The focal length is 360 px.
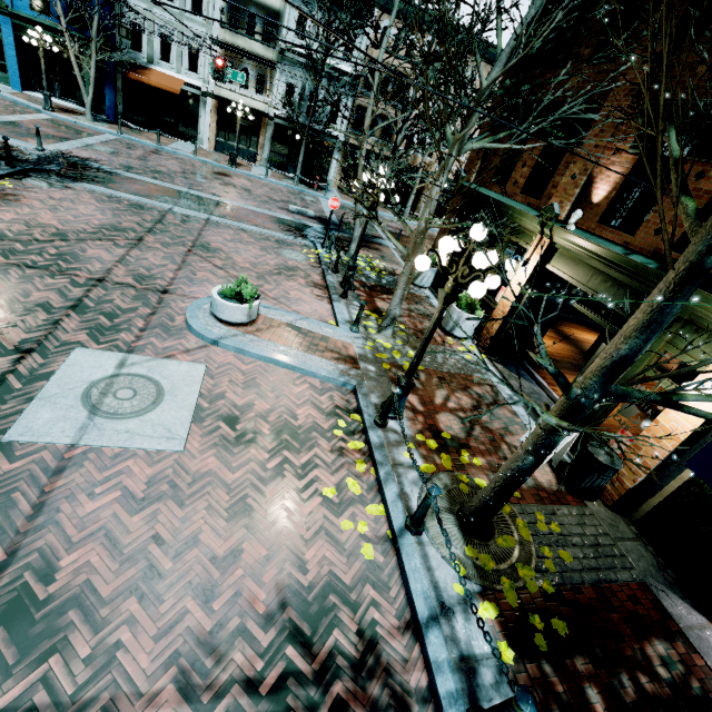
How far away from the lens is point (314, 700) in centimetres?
331

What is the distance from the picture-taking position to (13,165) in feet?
37.2

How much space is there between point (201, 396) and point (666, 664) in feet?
24.4

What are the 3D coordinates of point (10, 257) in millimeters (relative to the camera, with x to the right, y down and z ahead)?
(-7361, -2098, 7586)

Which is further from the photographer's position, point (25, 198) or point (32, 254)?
point (25, 198)

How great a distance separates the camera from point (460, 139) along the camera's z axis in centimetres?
721

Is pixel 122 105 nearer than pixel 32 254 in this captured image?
No

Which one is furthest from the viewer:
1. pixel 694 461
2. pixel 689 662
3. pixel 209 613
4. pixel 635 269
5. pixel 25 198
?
pixel 25 198

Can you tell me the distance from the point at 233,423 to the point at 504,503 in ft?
13.8

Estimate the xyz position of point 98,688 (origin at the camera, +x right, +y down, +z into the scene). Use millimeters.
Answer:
(-2145, 2766, 2965)

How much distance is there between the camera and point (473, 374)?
9.35m

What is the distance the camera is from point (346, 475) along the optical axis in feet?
18.2

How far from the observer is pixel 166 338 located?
695 centimetres

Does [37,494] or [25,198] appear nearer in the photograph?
[37,494]

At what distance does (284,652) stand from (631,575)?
5.32 meters

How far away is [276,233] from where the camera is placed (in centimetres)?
1462

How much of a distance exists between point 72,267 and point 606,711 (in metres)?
11.6

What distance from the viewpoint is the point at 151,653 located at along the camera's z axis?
3234 mm

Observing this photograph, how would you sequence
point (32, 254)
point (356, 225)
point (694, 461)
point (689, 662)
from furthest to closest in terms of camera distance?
point (356, 225) → point (32, 254) → point (689, 662) → point (694, 461)

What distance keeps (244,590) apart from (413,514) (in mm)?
2286

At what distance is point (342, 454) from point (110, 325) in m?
5.04

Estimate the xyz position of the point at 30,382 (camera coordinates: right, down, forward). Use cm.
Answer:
(-476, 38, 520)

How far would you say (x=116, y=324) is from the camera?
685 cm
